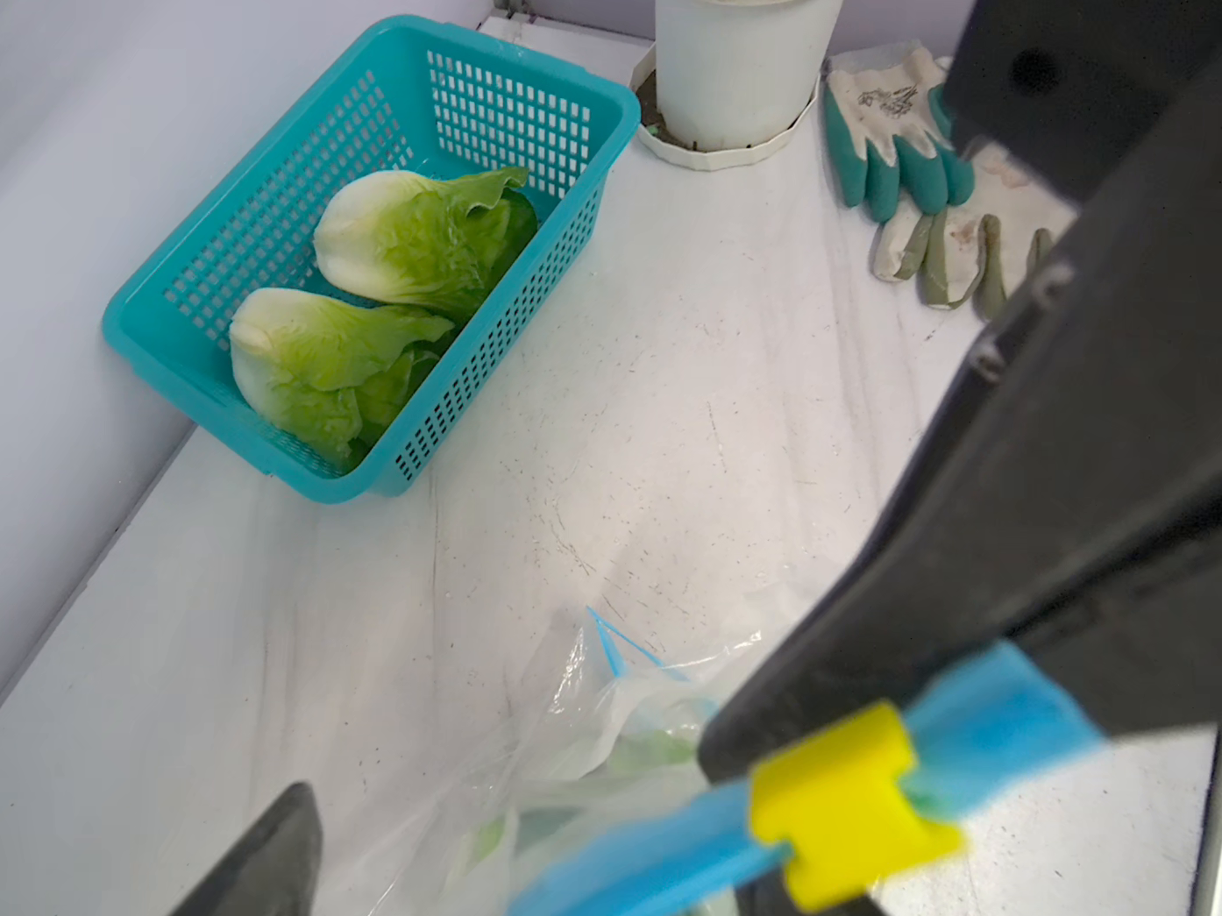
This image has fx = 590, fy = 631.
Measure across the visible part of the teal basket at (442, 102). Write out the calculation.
Actual span ≈ 35.8 cm
Edges: (224, 443), (513, 46)
Apparent span = √((513 − 224)² + (443 − 46)²) = 491 px
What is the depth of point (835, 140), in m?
0.497
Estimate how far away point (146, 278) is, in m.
0.433
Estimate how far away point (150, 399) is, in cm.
48.7
